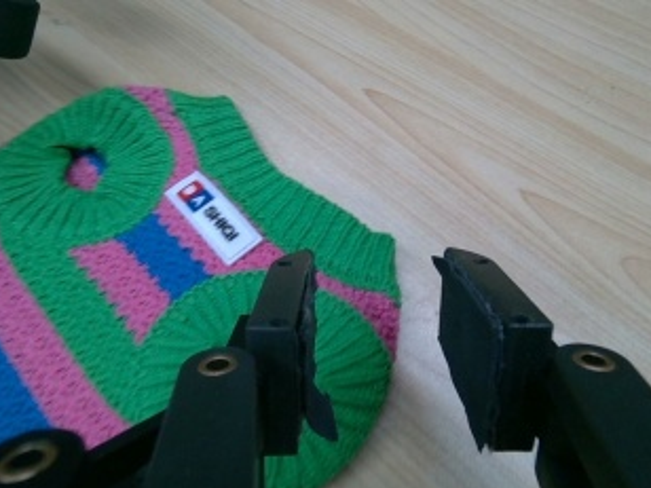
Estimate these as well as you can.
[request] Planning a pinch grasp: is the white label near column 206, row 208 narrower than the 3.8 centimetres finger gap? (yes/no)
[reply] Yes
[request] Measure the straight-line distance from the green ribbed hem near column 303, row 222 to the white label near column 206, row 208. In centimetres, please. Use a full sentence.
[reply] The white label near column 206, row 208 lies at a distance from the green ribbed hem near column 303, row 222 of about 3.3 centimetres.
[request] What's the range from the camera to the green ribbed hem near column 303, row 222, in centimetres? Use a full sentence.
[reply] The green ribbed hem near column 303, row 222 lies at roughly 15.1 centimetres from the camera.
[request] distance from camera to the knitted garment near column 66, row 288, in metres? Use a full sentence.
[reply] From the lens, the knitted garment near column 66, row 288 is about 0.143 metres away.
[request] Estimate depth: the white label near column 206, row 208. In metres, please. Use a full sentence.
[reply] The range from the camera to the white label near column 206, row 208 is 0.154 metres.
